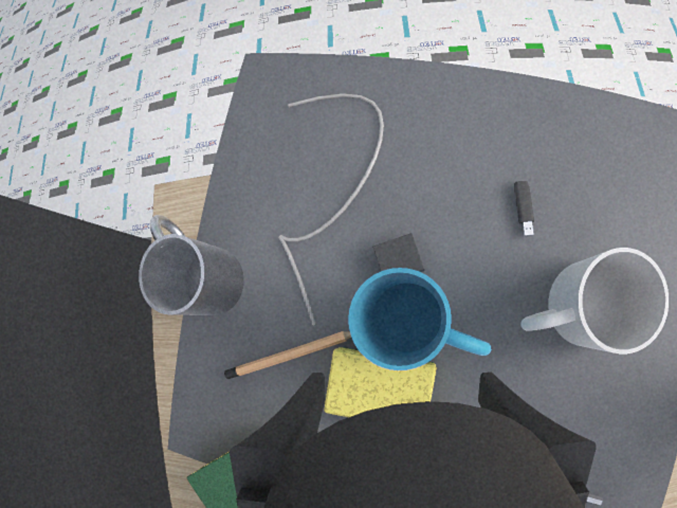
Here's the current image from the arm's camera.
The z-distance from the camera to the pencil near [288, 355] is 0.386 m.
The z-distance from the camera to the sponge near [372, 384] is 0.350 m.
The z-distance from the camera to the mug near [404, 321] is 0.373 m.
The z-distance from the camera to the block near [399, 254] is 0.368 m.
The z-distance from the camera to point [387, 357] is 0.309 m.
The z-distance from the camera to the plug near [524, 206] is 0.359 m.
From point [511, 277] to point [648, 231] it is 0.150 m.
